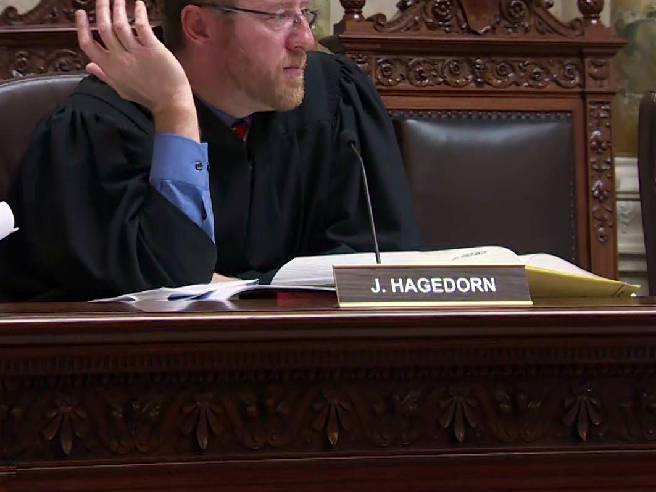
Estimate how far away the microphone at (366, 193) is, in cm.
397.9
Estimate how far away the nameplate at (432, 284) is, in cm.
284.4
